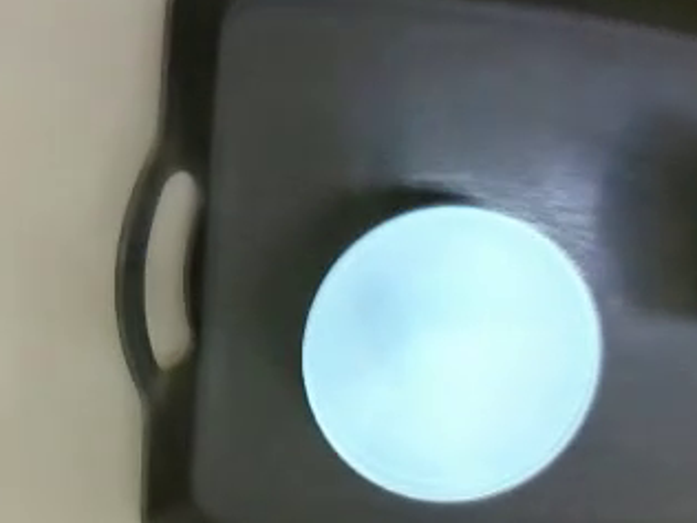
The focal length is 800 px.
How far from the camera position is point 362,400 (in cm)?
31.3

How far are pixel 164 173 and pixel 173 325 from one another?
6.6 centimetres

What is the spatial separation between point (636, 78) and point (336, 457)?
0.220m

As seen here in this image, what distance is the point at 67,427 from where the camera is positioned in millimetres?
338

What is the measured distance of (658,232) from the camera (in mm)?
363

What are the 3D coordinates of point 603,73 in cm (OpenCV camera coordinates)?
(11.7, -8.4, 34.4)

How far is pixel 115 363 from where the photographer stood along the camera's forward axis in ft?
1.111

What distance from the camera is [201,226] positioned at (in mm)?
334

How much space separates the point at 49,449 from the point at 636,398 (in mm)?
281

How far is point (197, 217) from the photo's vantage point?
0.333 m

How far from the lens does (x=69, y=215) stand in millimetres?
325

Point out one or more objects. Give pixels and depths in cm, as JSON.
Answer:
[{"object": "tray", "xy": [252, 80], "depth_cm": 32.6}, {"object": "bowl", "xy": [451, 356], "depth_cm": 31.3}]

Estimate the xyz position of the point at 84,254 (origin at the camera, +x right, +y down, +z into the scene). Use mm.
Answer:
(-112, -3, 329)

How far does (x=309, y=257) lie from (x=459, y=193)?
2.79 inches

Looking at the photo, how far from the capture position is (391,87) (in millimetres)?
335
